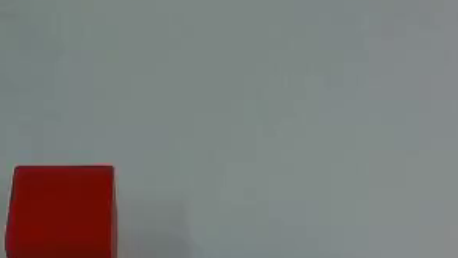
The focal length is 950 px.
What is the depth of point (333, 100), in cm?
53.4
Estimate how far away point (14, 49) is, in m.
0.57
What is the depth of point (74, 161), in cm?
51.3
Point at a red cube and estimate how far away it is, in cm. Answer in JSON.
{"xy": [61, 213], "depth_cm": 42.4}
